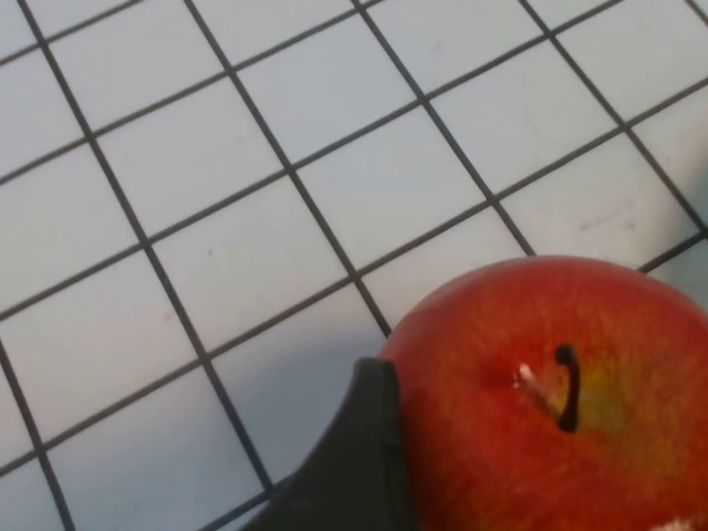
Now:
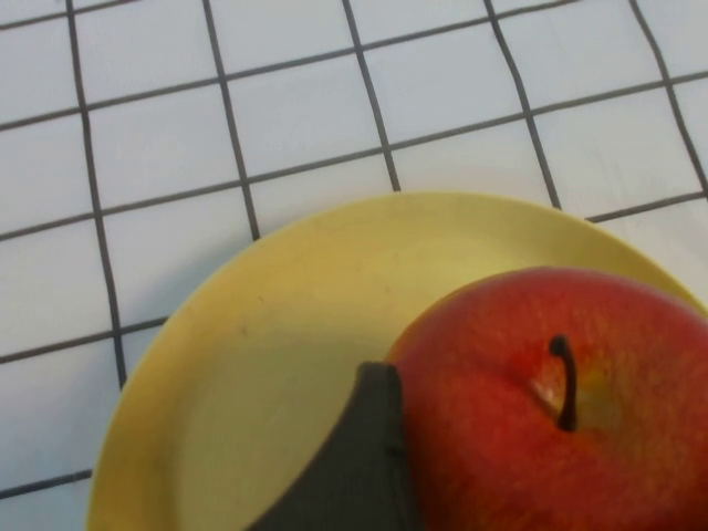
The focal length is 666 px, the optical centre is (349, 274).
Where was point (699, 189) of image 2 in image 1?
out of view
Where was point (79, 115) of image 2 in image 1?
out of view
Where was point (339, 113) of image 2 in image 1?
out of view
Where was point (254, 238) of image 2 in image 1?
out of view
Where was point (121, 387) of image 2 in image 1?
out of view
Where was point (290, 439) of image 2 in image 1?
out of view
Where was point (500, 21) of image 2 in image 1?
out of view
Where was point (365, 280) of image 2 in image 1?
out of view
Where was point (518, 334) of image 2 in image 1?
moved
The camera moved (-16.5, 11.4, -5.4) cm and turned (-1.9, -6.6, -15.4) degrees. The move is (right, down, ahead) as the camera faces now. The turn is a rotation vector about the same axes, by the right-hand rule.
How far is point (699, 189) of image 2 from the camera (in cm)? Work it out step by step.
Match in image 1: out of view, so can't triangulate
Estimated depth: about 22.4 cm
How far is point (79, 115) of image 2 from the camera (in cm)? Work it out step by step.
Match in image 1: out of view, so can't triangulate
Estimated depth: about 24.5 cm
